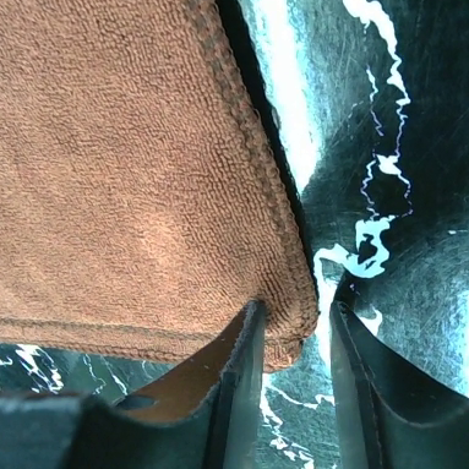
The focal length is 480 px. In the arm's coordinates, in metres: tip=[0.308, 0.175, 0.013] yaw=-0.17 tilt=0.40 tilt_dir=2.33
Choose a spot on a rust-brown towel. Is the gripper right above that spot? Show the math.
Rust-brown towel: pixel (98, 208)
Where the gripper would land: (295, 313)
Offset right in the image ≈ -0.063 m
Offset up in the image ≈ 0.028 m
Image right, in the arm's axes = (cos(yaw), sin(yaw)) = (cos(-0.17), sin(-0.17)) = (0.986, -0.169)
Image up, in the arm's axes = (-sin(yaw), cos(yaw)) = (0.169, 0.986)
Move = offset right × image right + offset up × image up = -0.063 × (0.986, -0.169) + 0.028 × (0.169, 0.986) = (-0.057, 0.038) m
Goal = tip + move = (0.308, 0.175) + (-0.057, 0.038) = (0.251, 0.213) m
Length of the move = √((-0.057)² + 0.038²) = 0.069 m
Lined up (within 0.02 m)? 0.069 ≥ 0.02, so no
